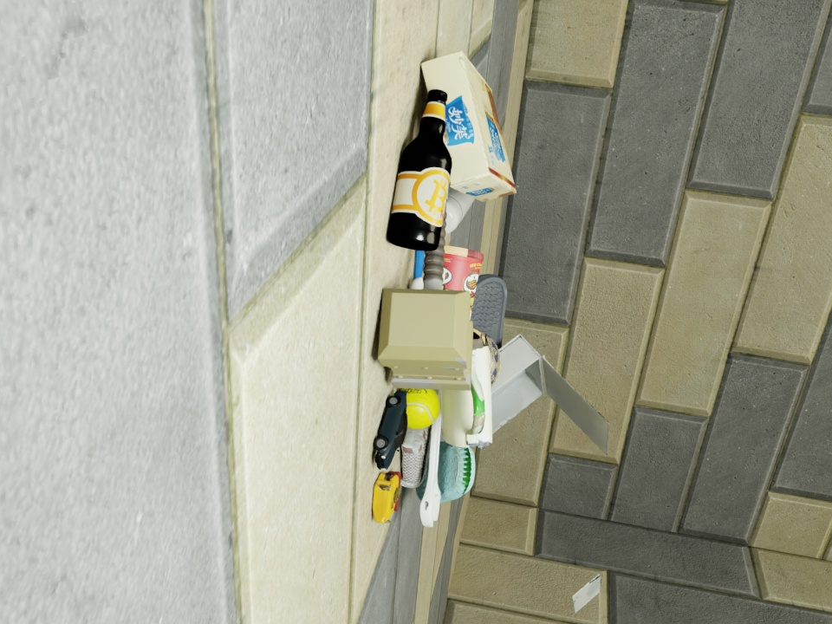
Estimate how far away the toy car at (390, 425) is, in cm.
105.3
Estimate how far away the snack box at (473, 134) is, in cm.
102.6
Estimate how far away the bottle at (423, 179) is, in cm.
90.5
